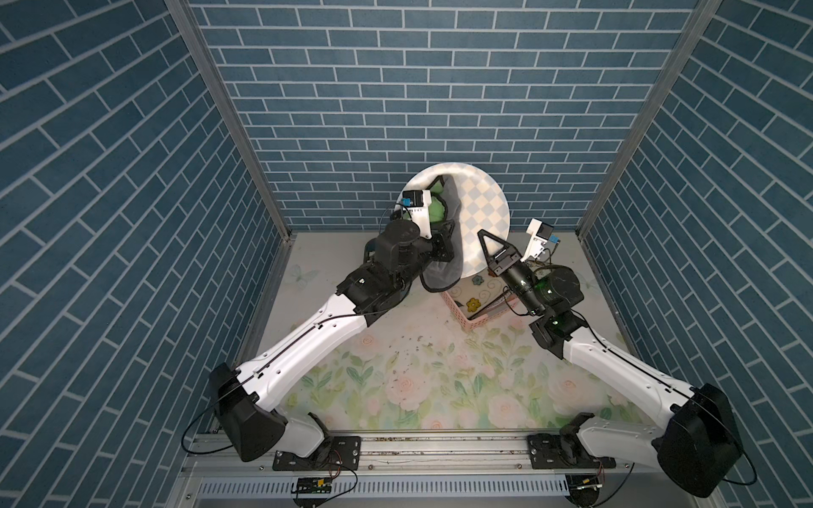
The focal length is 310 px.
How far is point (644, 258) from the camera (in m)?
0.931
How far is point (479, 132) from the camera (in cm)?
95.6
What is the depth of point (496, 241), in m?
0.652
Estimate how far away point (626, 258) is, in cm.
101.2
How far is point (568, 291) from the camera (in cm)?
54.0
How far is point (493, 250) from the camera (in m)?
0.666
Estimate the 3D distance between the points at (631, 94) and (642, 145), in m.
0.164
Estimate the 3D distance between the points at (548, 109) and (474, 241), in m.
0.525
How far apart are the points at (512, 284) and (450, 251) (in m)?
0.150
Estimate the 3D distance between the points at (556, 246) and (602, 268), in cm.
65.5
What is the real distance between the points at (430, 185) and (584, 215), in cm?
81.5
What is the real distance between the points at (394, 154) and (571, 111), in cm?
54.4
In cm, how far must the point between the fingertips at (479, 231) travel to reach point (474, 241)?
2.5
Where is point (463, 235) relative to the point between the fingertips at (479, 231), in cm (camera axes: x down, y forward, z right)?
0.8, 0.7, -3.4
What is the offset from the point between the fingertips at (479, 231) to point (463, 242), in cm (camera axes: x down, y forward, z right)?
2.3, 0.7, -3.4
